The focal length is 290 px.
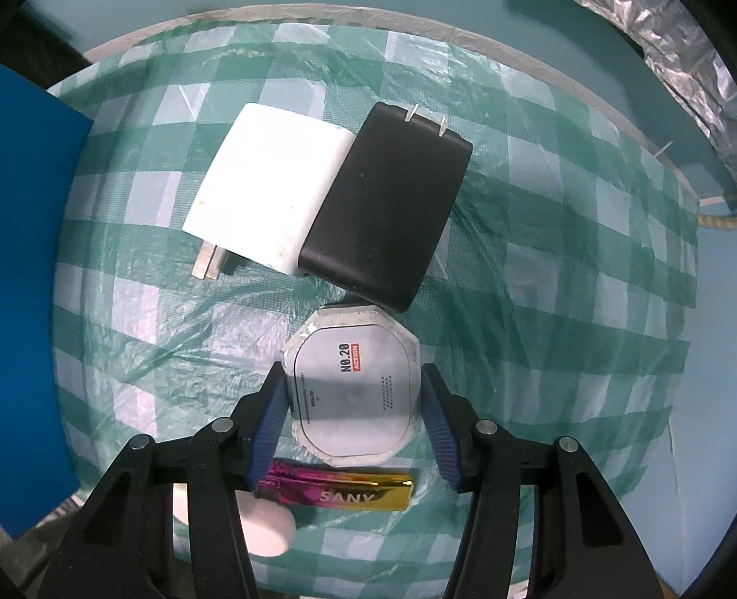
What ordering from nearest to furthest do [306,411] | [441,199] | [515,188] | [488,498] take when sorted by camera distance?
1. [488,498]
2. [441,199]
3. [306,411]
4. [515,188]

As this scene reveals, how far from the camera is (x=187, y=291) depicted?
0.393 feet

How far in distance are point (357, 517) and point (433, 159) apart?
6.92 inches

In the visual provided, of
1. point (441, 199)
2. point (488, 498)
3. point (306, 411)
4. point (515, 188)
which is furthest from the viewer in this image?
point (515, 188)

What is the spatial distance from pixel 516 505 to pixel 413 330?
0.287 feet

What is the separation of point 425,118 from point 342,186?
3.9 cm

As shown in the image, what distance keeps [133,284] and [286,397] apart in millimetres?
103

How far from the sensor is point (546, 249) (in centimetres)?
12.9

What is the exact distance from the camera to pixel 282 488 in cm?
11.7

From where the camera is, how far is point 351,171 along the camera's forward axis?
84 millimetres

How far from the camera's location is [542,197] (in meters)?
0.128

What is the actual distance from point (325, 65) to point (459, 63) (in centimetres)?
7.6

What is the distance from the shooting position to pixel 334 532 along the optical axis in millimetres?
132

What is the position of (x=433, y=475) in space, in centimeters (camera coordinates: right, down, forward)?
(3.6, 9.2, 13.2)

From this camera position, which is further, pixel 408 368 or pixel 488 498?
pixel 408 368

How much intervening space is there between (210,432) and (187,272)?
8.3 cm

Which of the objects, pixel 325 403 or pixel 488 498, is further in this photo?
pixel 325 403

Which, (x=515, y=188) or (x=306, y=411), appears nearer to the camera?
(x=306, y=411)

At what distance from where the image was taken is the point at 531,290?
0.130 meters

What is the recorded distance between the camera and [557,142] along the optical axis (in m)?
0.126

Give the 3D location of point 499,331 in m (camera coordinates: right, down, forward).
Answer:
(0.063, 0.015, 0.130)

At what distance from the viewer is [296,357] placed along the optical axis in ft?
0.346

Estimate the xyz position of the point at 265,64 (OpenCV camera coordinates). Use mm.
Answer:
(-54, -129, 114)
